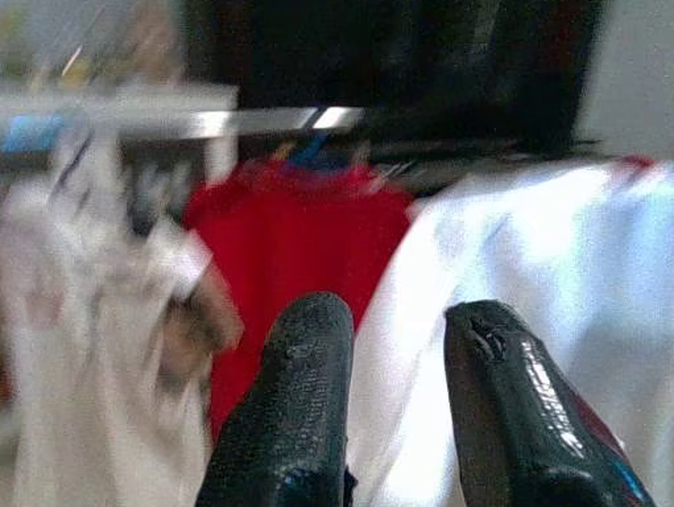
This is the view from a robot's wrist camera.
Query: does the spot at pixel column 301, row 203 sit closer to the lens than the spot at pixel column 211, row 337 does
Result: no
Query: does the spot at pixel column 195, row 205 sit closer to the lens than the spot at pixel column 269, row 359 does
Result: no
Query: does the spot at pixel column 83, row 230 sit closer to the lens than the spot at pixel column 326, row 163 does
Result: yes
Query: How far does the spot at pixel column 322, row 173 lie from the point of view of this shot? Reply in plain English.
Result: The photo places the spot at pixel column 322, row 173 at a depth of 871 millimetres.
